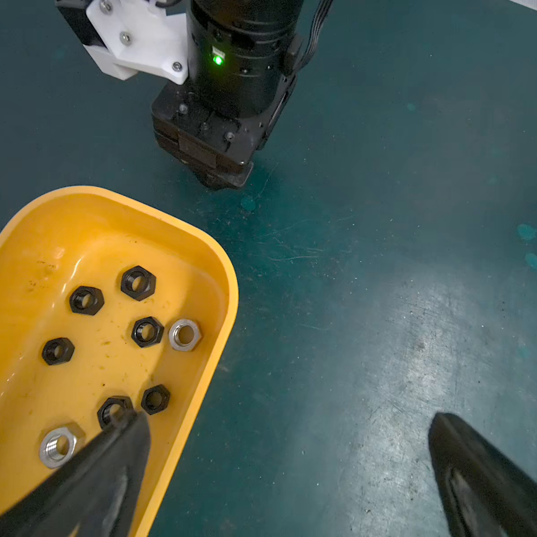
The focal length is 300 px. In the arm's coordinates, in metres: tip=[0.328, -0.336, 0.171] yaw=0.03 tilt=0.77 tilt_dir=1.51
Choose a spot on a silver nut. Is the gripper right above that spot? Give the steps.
Silver nut: pixel (185, 334)
Going straight down, the gripper lands at: (274, 386)
Error right in the picture ≈ -0.074 m
Error up in the picture ≈ 0.039 m
Picture right, in the arm's axes = (cos(yaw), sin(yaw)) = (cos(0.03), sin(0.03)) = (1.000, 0.030)
Picture up, in the arm's axes = (-sin(yaw), cos(yaw)) = (-0.030, 1.000)
Move = error right · picture right + error up · picture up = -0.074 · (1.000, 0.030) + 0.039 · (-0.030, 1.000) = (-0.075, 0.037) m
Goal = tip + move = (0.328, -0.336) + (-0.075, 0.037) = (0.253, -0.299) m
Length of the move = √((-0.075)² + 0.037²) = 0.084 m
Lined up (within 0.02 m)? 0.084 ≥ 0.02, so no
